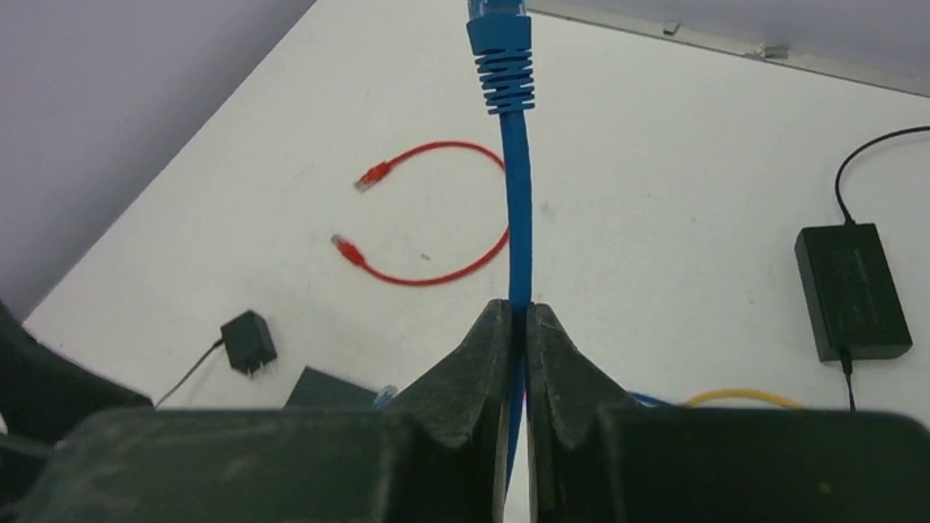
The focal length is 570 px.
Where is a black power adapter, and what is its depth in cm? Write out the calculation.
Pixel: (857, 320)
Opposite edges: (837, 226), (867, 359)
Apparent size = √((867 - 837)² + (359 - 226)²) = 136 px
Real size ≈ 10.8 cm
Depth = focal length · real size / apparent size = 570 · 10.8 / 136 = 45.3 cm
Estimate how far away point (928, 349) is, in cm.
44.1
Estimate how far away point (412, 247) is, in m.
0.58
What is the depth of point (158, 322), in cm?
58.8
